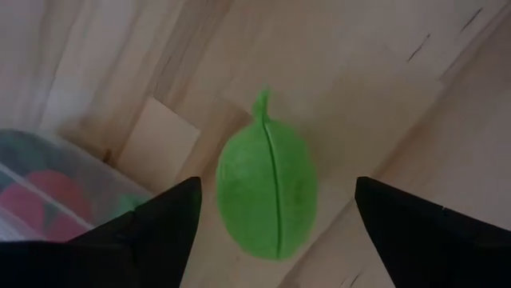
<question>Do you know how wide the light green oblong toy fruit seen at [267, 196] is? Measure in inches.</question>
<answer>1.9 inches</answer>
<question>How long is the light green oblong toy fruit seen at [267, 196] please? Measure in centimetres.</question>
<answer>8.5 centimetres</answer>
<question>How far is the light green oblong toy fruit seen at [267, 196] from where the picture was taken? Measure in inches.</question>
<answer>4.6 inches</answer>
